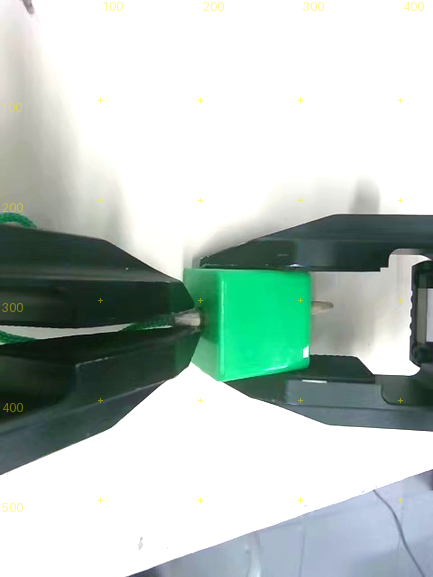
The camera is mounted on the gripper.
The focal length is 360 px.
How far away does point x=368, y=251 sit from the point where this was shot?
9.5 cm

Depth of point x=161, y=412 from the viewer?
11.1 cm

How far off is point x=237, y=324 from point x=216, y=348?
0.8 cm

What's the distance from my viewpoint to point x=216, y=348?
9.2 cm

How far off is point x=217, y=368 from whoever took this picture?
9.1 cm

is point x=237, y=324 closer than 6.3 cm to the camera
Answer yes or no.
no

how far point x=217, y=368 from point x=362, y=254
4.9 cm

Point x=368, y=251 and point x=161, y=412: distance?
7.7 cm

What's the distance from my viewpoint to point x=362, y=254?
9.6 cm

